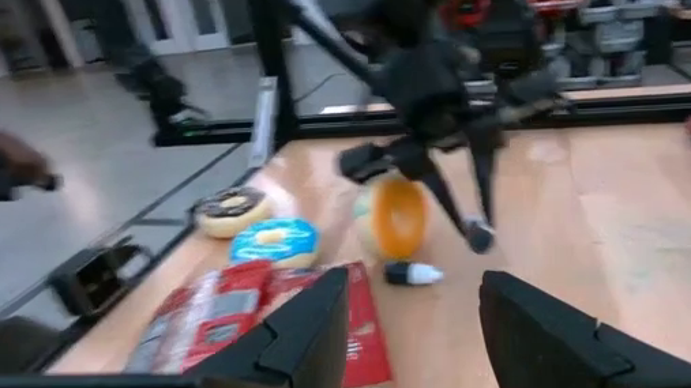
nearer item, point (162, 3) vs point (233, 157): Point (233, 157).
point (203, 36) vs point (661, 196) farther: Point (203, 36).
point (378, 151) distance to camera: 0.37 m.
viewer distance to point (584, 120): 0.61 m.
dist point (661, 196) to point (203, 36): 5.30 m.
